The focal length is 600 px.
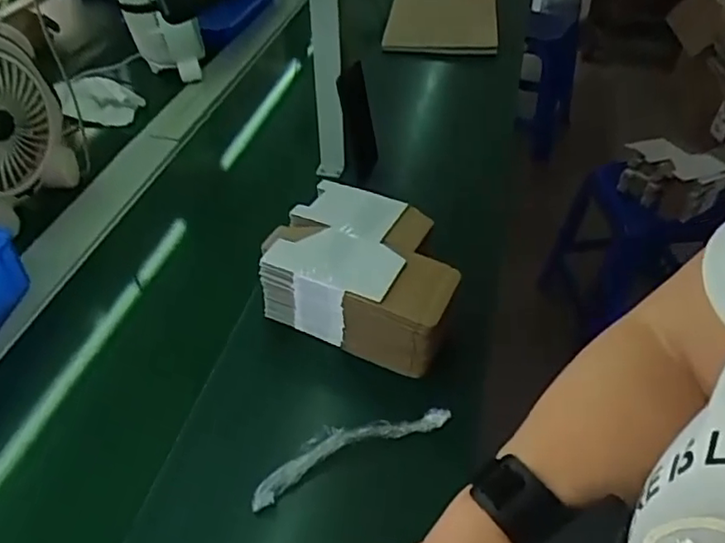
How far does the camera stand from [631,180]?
138.1cm

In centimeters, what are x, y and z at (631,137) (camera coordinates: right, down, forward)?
(111.8, -55.7, 251.6)

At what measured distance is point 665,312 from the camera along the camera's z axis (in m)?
0.350

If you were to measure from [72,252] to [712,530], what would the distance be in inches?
48.07

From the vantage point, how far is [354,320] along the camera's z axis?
0.661 meters

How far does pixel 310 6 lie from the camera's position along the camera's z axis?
875 millimetres

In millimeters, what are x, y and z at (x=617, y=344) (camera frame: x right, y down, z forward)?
(154, 44, 365)

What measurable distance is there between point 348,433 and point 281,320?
0.588ft

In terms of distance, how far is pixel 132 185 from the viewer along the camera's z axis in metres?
1.197

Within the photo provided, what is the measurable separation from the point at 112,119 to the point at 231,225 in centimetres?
43.0

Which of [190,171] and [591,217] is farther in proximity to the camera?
[591,217]

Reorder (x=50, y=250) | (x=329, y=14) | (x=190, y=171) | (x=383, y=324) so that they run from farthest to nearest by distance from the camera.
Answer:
(x=190, y=171), (x=50, y=250), (x=329, y=14), (x=383, y=324)

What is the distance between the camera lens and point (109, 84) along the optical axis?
45.03 inches

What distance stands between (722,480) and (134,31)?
1290 mm

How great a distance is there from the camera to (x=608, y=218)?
164.4cm

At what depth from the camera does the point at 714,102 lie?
7.495 ft

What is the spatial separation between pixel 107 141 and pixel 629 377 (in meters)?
1.066

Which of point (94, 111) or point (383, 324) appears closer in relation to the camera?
point (383, 324)

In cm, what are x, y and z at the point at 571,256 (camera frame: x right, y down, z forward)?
(61.1, -4.5, 176.8)

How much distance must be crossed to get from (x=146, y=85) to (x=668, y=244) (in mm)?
1227

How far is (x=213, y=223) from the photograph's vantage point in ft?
4.963

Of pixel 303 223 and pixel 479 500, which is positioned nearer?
pixel 479 500

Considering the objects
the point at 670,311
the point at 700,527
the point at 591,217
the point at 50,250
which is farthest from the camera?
the point at 591,217
